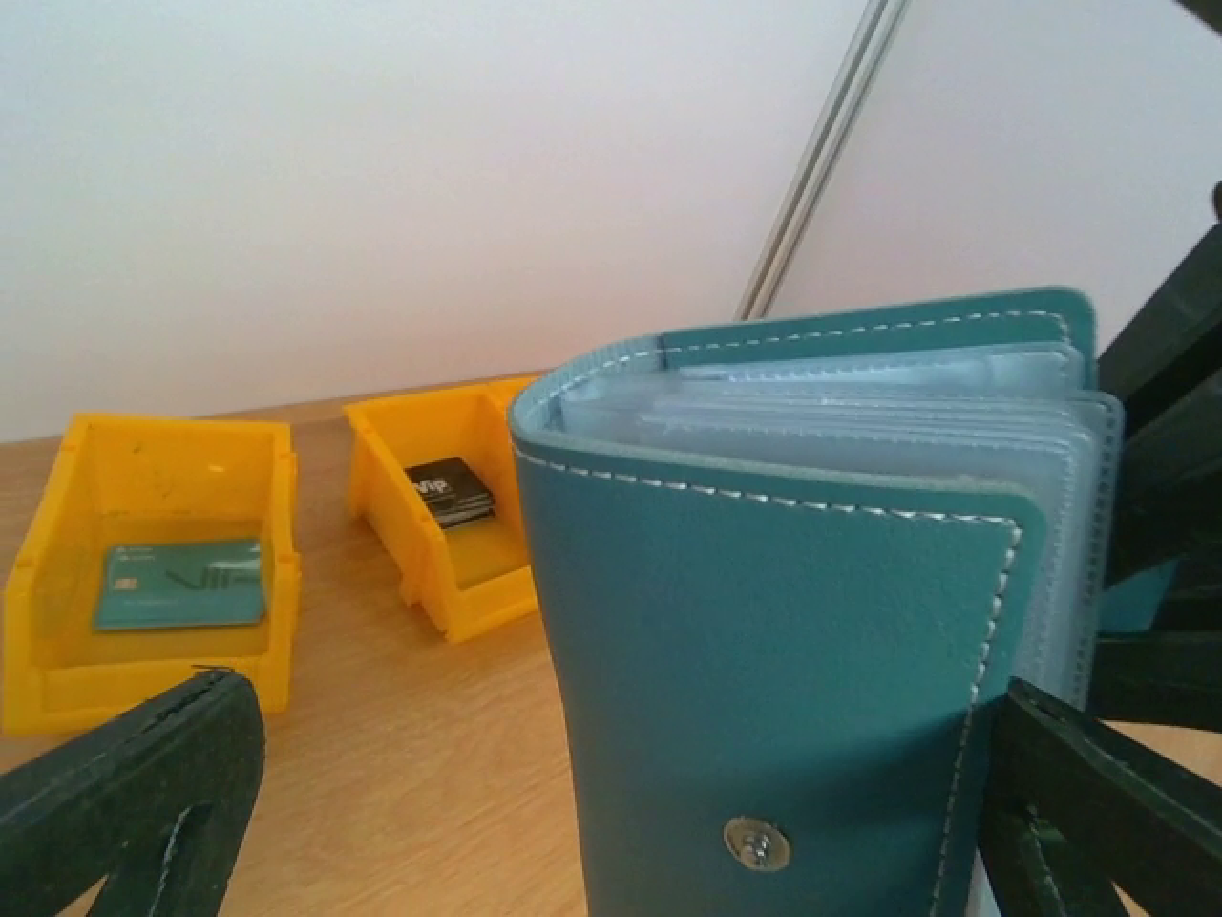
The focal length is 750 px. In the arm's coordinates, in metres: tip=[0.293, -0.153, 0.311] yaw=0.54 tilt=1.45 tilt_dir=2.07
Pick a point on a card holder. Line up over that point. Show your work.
Card holder: at (787, 640)
Where the gripper would land: (610, 717)
Error right in the image ≈ 0.014 m
Error up in the image ≈ -0.002 m
Image right, in the arm's axes = (cos(yaw), sin(yaw)) = (cos(0.54), sin(0.54)) = (0.858, 0.514)
Image up, in the arm's axes = (-sin(yaw), cos(yaw)) = (-0.514, 0.858)
Move = error right × image right + error up × image up = 0.014 × (0.858, 0.514) + (-0.002) × (-0.514, 0.858) = (0.013, 0.005) m
Goal = tip + move = (0.293, -0.153) + (0.013, 0.005) = (0.306, -0.148) m
Distance to move = √(0.013² + 0.005²) = 0.014 m
Lined up to begin with (within 0.02 m)? 0.014 < 0.02, so yes
